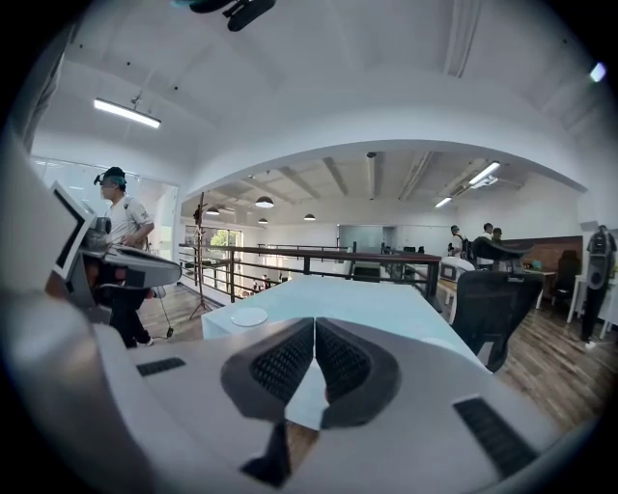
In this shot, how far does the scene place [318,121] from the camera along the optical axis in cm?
147.5

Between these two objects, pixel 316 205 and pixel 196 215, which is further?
pixel 316 205

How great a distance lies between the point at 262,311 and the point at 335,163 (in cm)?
486.7

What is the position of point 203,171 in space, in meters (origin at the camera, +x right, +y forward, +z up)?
(-2.364, 2.455, 1.579)

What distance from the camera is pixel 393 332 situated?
0.46m

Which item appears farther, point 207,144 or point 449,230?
point 449,230

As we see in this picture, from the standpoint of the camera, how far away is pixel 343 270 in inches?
214.12

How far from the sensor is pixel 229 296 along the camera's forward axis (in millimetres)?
2212

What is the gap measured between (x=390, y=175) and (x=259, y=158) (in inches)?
172.76

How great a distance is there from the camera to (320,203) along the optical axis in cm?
638.0

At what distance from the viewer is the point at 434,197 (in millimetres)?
4659

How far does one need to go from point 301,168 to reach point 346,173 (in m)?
1.59

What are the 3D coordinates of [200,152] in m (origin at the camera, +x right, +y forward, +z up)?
(-2.774, 2.644, 2.253)

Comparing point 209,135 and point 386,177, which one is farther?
point 386,177

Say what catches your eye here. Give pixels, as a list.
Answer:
- railing (290,255)
- office chair (489,300)

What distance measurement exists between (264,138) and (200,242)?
5.682ft

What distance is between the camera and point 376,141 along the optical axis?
1.23 meters

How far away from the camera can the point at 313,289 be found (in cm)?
97.0
